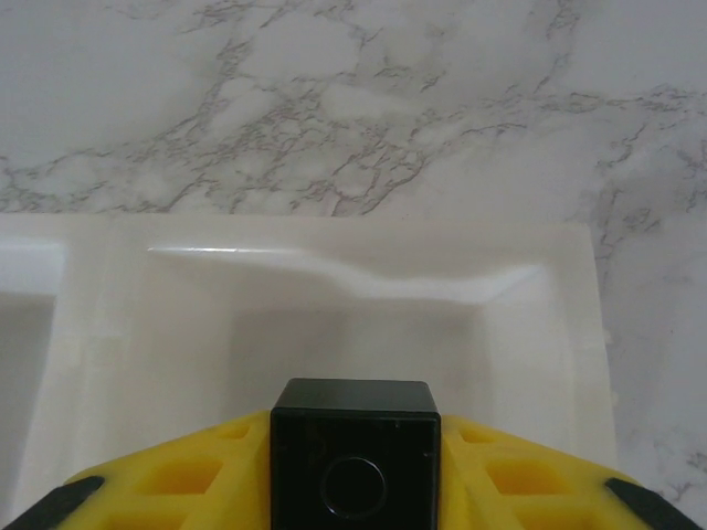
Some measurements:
Question: From this vantage point, how far off is the point at (45,172) in m? Return JSON.
Answer: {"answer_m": 0.201}

Question: From this vantage point, how far off is the point at (398,110) in m? Return JSON.
Answer: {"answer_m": 0.207}

Question: From this vantage point, how far off is the point at (390,483) in m? Return JSON.
Answer: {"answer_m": 0.080}

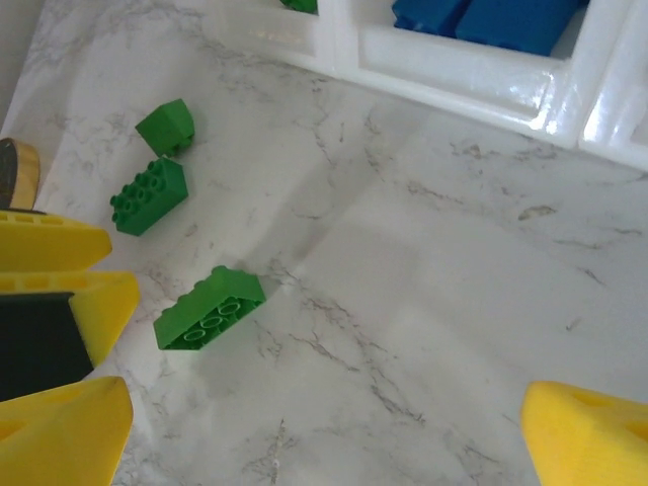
Question: From this vantage point, how far off is the point at (450,352) in m? Return JSON.
Answer: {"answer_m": 0.180}

Question: From this vantage point, how far off is the point at (316,325) in m? Return JSON.
Answer: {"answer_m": 0.220}

Question: From this vantage point, how far off is the point at (610,193) in m? Return JSON.
Answer: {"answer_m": 0.161}

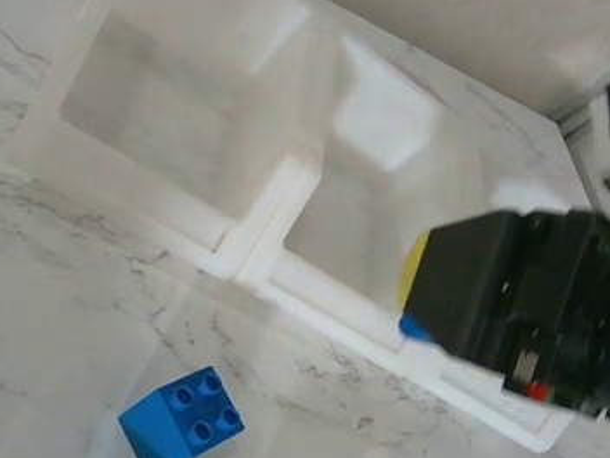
Question: From this vantage point, how far off is the point at (350,157) in m? Return JSON.
Answer: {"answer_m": 0.492}

Question: From this vantage point, how far off is the point at (231,115) in m? Return JSON.
Answer: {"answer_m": 0.446}

Question: From this vantage point, how far off is the point at (198,120) in m? Return JSON.
Answer: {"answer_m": 0.424}

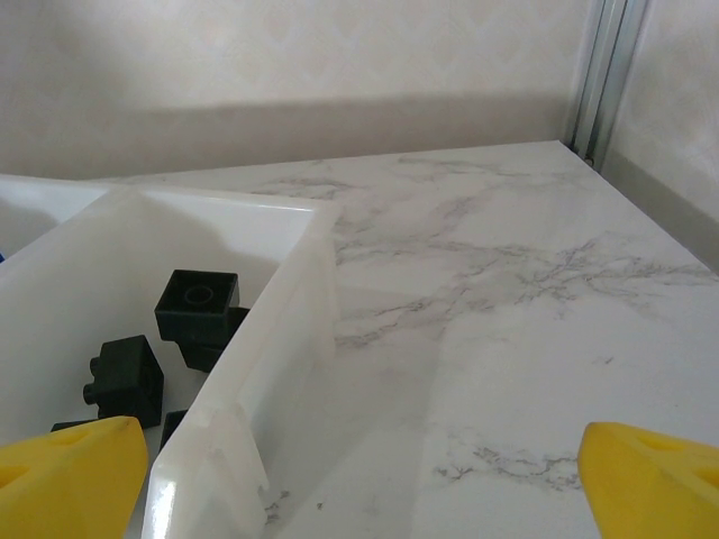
Question: From this vantage point, how far off is the point at (244,51) in m? Return JSON.
Answer: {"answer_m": 0.414}

Question: From this vantage point, how far off is the point at (437,375) in m? Return JSON.
Answer: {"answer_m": 0.227}

Question: From this vantage point, how far off is the point at (544,204) in m? Return JSON.
Answer: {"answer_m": 0.359}

